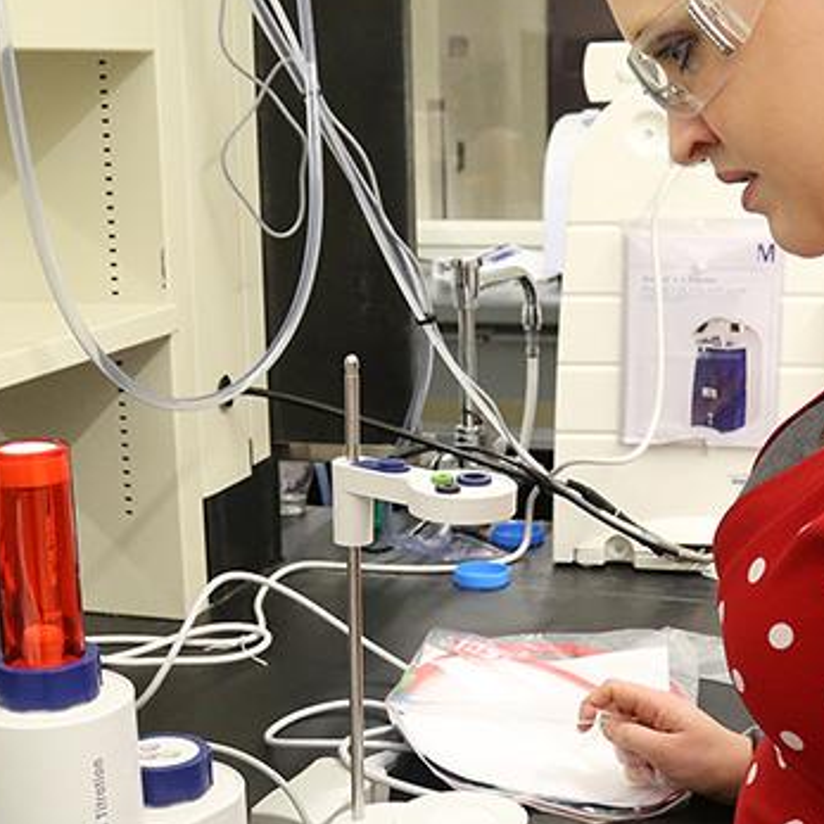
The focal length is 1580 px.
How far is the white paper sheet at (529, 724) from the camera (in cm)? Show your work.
Edges: (403, 677), (667, 688)
True size ≈ 21.8 cm
Size in pixels = √((667 − 403)² + (688 − 677)²) = 264 px
Depth = focal length × true size / size in pixels = 1580 × 21.8 / 264 = 130.5 cm
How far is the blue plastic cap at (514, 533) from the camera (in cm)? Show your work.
Edges: (487, 540), (546, 531)
True size ≈ 7.4 cm
Size in pixels = √((546 − 487)² + (540 − 531)²) = 60 px
Depth = focal length × true size / size in pixels = 1580 × 7.4 / 60 = 194.9 cm
